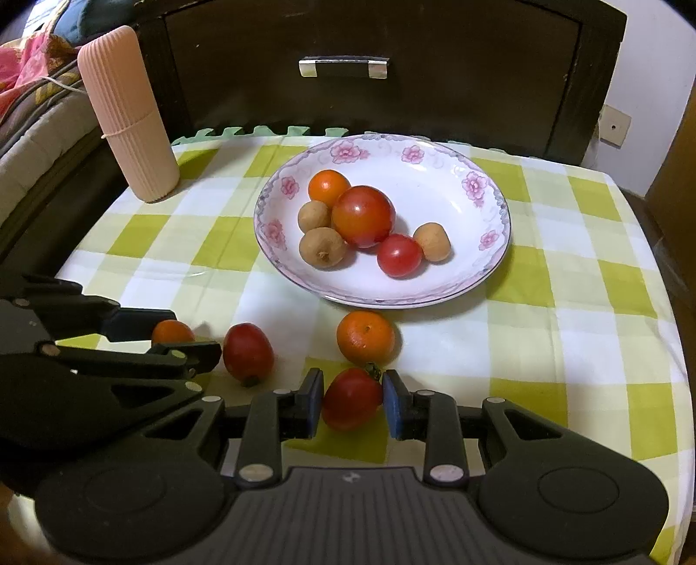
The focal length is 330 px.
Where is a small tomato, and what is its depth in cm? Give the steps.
Pixel: (399, 255)
Endpoints: (384, 240), (415, 273)
Size in the image = sqrt((415 - 384)^2 + (273 - 240)^2) = 45 px
Physical size ≈ 2.9 cm
Distance from the camera = focal length * physical size / size in the image = 330 * 2.9 / 45 = 21.3 cm
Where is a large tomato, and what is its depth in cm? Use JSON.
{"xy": [363, 216], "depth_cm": 20.2}
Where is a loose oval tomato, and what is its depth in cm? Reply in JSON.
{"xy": [248, 353], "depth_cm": 17.3}
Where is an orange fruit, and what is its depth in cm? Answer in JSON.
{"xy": [327, 188], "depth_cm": 23.0}
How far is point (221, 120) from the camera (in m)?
0.35
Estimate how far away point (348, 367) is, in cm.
19.2
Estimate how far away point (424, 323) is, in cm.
20.3
